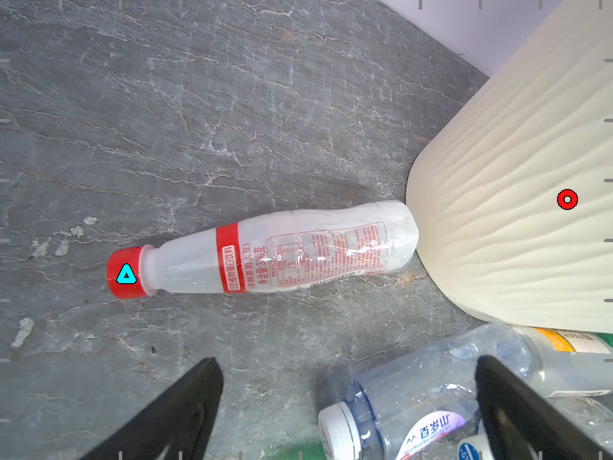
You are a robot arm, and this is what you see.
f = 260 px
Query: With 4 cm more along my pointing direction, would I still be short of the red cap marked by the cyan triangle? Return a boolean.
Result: true
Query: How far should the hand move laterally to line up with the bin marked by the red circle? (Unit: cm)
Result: 12.4 cm to the right
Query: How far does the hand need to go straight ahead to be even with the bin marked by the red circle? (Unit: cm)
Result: 6.9 cm
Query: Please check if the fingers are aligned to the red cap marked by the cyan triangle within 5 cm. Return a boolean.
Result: false
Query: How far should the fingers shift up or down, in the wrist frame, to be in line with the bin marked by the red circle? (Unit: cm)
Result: 3.7 cm up
